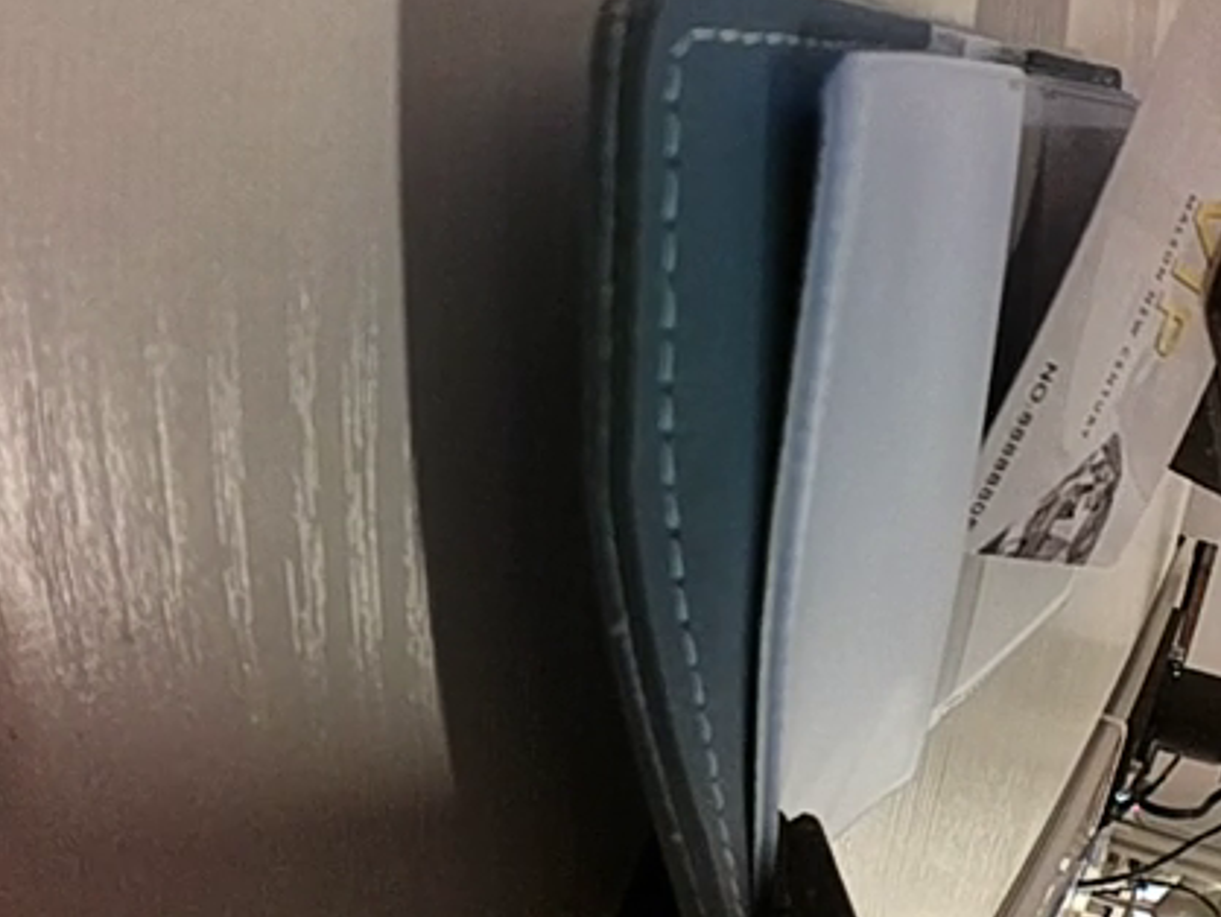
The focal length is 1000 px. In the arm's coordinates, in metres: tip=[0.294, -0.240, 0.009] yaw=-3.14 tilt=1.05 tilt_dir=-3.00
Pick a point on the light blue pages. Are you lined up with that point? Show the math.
Light blue pages: at (892, 427)
Spot straight below the gripper: (673, 842)
Error right in the image ≈ 0.013 m
Error up in the image ≈ 0.046 m
Image right, in the arm's axes = (cos(yaw), sin(yaw)) = (cos(-3.14), sin(-3.14)) = (-1.000, -0.002)
Image up, in the arm's axes = (-sin(yaw), cos(yaw)) = (0.002, -1.000)
Move = error right · image right + error up · image up = 0.013 · (-1.000, -0.002) + 0.046 · (0.002, -1.000) = (-0.013, -0.046) m
Target = tip + move = (0.294, -0.240) + (-0.013, -0.046) = (0.281, -0.286) m
Length of the move = √((-0.013)² + (-0.046)²) = 0.048 m
Lined up (within 0.02 m)? 0.048 ≥ 0.02, so no
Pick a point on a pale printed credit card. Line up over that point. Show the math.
Pale printed credit card: at (1134, 325)
Spot straight below the gripper: (673, 842)
Error right in the image ≈ 0.076 m
Error up in the image ≈ 0.041 m
Image right, in the arm's axes = (cos(yaw), sin(yaw)) = (cos(-3.14), sin(-3.14)) = (-1.000, -0.002)
Image up, in the arm's axes = (-sin(yaw), cos(yaw)) = (0.002, -1.000)
Move = error right · image right + error up · image up = 0.076 · (-1.000, -0.002) + 0.041 · (0.002, -1.000) = (-0.076, -0.041) m
Target = tip + move = (0.294, -0.240) + (-0.076, -0.041) = (0.218, -0.281) m
Length of the move = √((-0.076)² + (-0.041)²) = 0.086 m
Already lined up (within 0.02 m)? 0.086 ≥ 0.02, so no
